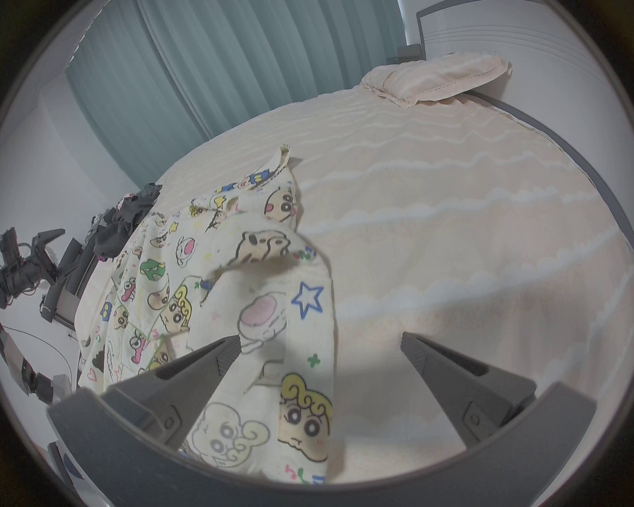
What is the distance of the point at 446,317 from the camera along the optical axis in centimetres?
7.6

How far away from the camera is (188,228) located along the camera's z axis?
22.6 centimetres

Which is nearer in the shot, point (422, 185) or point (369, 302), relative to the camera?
point (369, 302)

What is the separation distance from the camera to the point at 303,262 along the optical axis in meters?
0.12

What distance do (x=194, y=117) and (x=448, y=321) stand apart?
1.94 m

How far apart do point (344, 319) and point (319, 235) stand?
0.07 metres

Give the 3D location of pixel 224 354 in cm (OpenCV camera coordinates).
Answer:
(-4.6, 5.0, 7.1)

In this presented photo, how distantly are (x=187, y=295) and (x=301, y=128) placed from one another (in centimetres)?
42.9

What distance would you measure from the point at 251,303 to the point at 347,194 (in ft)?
0.44

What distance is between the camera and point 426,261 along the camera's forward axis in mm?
100

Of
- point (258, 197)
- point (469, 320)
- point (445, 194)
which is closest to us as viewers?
point (469, 320)

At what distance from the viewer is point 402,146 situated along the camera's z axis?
0.645 ft

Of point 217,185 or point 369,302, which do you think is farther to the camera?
point 217,185

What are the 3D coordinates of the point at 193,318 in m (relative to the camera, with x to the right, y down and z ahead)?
(-0.111, 0.058, 0.128)

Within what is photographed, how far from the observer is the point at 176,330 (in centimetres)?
12.3

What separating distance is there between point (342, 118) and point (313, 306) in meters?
0.42

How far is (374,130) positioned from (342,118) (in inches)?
5.80

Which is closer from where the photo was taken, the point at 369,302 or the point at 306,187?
the point at 369,302

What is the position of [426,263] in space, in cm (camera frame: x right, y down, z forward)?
(7.1, 0.6, 9.9)

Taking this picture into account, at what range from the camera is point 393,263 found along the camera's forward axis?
0.11 meters

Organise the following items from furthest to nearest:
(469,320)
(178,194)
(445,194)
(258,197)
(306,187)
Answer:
(178,194), (306,187), (258,197), (445,194), (469,320)

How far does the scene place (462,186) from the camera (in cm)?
13.2

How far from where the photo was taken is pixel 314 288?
11.6cm
